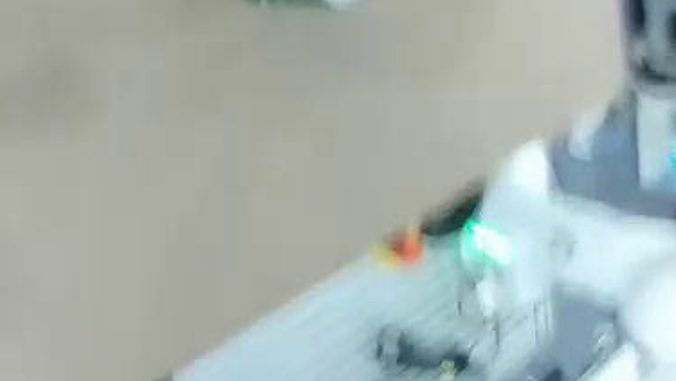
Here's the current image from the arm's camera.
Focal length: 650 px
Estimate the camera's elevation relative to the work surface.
~0.486m

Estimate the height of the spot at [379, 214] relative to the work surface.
~0.000m

